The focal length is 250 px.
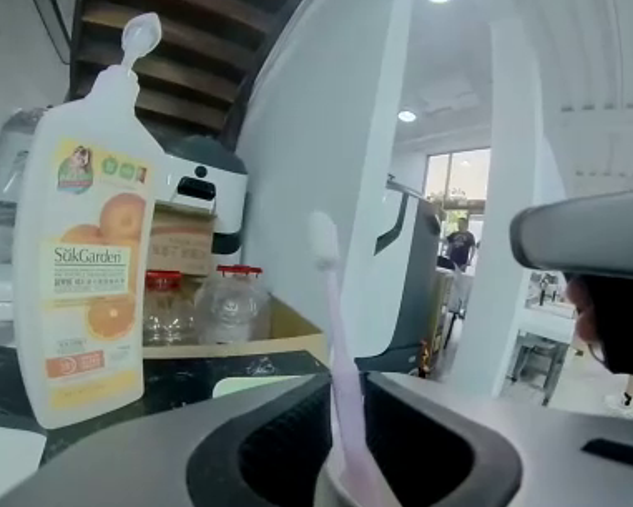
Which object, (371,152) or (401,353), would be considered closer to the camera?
(371,152)

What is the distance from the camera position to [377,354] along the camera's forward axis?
1.060m

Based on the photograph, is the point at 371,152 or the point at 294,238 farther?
the point at 294,238

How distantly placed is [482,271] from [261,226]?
1.115 meters

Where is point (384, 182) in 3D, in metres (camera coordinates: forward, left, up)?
(0.674, -0.189, 0.204)

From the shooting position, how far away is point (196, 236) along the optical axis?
83.5 cm

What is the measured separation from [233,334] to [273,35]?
1734mm

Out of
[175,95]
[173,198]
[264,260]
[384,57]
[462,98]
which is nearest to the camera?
[384,57]

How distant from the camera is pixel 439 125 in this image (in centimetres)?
274.4

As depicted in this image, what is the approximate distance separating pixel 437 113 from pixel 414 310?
8.438ft

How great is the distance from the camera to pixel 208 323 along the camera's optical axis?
0.795 metres

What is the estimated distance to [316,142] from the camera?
875 millimetres

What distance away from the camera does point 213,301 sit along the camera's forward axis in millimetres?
822

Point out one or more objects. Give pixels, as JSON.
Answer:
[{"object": "toothbrush", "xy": [339, 373]}]

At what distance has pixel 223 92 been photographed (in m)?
1.624

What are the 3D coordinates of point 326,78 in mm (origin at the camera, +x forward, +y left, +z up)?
(897, -23, 703)

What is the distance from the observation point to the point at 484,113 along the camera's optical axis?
232.6cm

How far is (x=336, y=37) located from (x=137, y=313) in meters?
1.243
